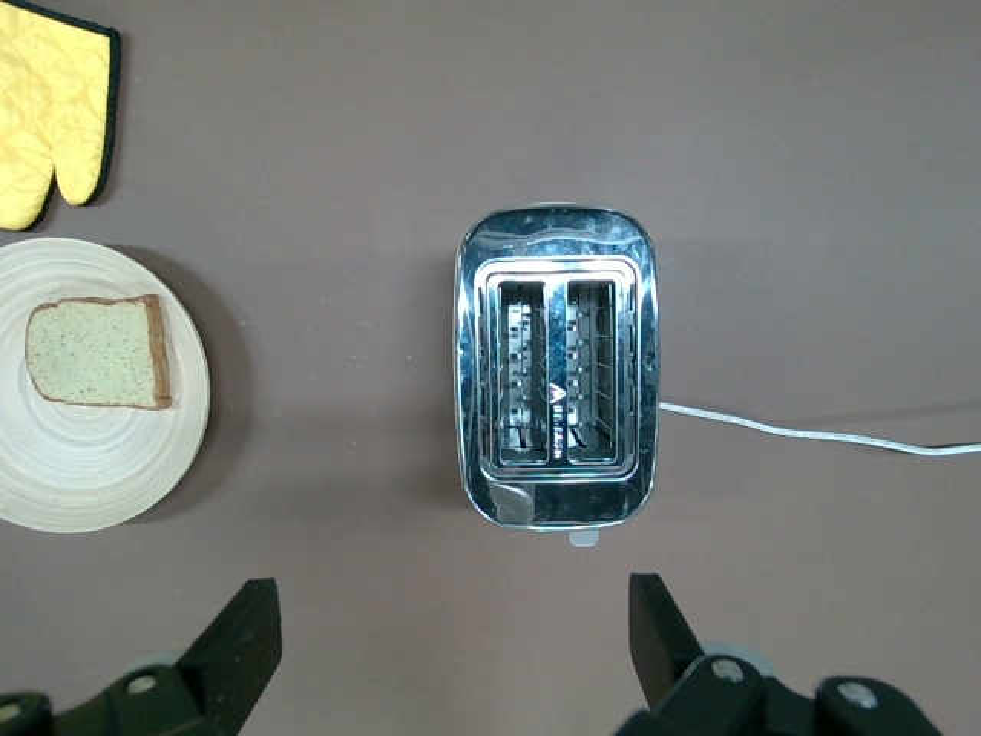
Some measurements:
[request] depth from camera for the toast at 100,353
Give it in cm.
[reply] 59.7 cm
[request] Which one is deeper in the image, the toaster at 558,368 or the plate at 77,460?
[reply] The plate
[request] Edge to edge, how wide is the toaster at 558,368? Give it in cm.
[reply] 15.6 cm
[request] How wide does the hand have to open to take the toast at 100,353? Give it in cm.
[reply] 11.0 cm
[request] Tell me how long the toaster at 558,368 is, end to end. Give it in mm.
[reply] 247 mm
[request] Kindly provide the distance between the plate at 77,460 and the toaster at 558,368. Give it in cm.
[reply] 53.5 cm
